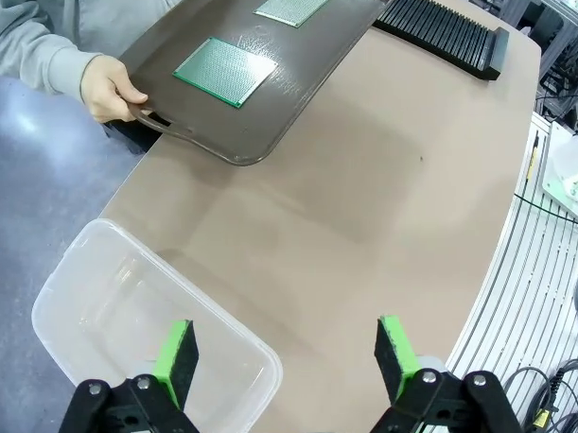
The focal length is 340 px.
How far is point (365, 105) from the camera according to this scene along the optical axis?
57.9 centimetres

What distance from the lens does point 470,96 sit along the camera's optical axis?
591 mm

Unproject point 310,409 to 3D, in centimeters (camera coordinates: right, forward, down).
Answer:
(3.1, 42.3, 26.9)

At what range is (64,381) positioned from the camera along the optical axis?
117.9 centimetres

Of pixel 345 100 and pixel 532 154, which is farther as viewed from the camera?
pixel 532 154

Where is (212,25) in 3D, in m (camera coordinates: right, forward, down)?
(-0.109, 0.430, -0.274)

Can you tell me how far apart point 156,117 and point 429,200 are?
425 millimetres

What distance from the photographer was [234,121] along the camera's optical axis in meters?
0.378

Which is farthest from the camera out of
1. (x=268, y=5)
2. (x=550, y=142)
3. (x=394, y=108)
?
(x=550, y=142)

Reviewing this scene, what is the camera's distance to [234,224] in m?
0.511

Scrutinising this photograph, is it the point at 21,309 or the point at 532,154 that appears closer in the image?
the point at 532,154

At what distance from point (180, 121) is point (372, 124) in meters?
0.331

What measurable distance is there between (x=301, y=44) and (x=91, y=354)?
54.5 cm

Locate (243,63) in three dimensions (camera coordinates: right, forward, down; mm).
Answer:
(-57, 403, -194)

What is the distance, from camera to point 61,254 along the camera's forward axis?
1.359 metres

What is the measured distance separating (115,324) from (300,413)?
1.003 feet

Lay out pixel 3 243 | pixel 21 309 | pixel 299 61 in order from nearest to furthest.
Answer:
pixel 299 61 → pixel 21 309 → pixel 3 243

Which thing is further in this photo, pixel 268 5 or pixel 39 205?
pixel 39 205

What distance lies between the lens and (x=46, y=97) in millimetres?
1658

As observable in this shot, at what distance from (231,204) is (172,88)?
0.199 metres

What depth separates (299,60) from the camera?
39.8 centimetres

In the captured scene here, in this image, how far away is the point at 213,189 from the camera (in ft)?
1.740

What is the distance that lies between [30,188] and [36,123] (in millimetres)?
448
